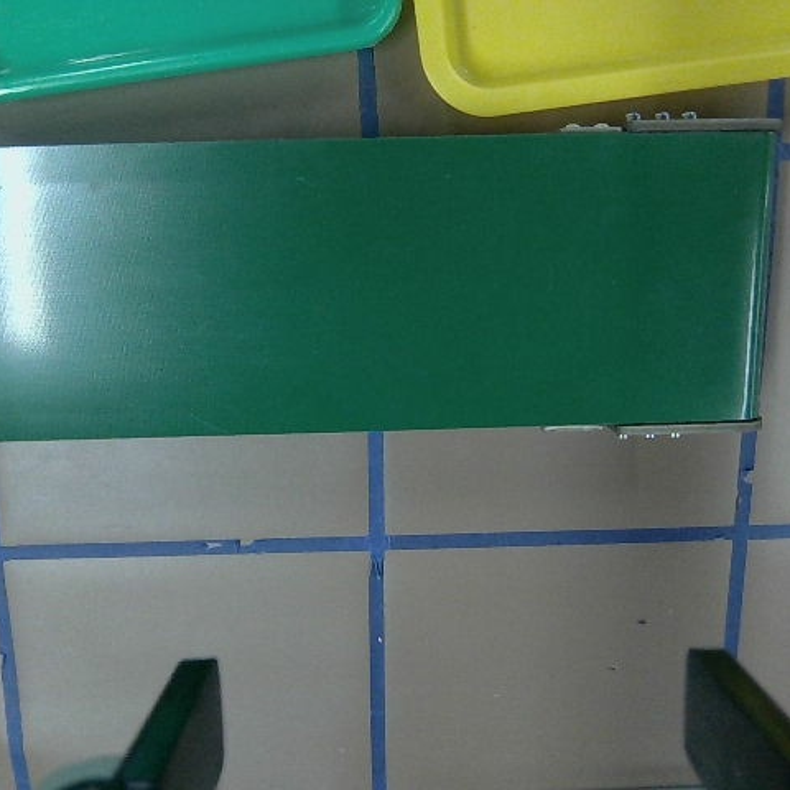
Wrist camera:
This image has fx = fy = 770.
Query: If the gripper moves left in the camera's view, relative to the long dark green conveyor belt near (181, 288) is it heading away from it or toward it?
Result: toward it
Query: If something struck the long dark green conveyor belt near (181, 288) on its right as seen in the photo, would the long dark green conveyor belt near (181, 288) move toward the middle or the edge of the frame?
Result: the edge
